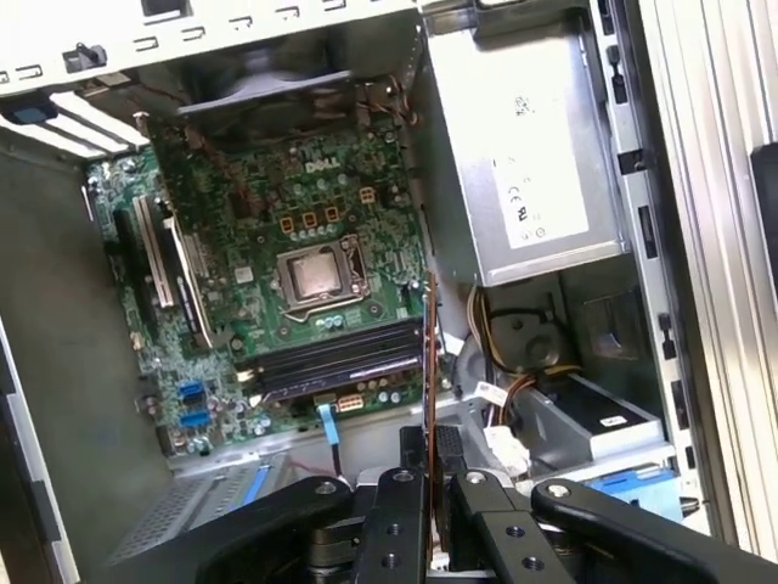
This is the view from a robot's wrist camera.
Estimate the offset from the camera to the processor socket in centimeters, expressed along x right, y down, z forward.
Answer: (-5.3, -1.8, 38.1)
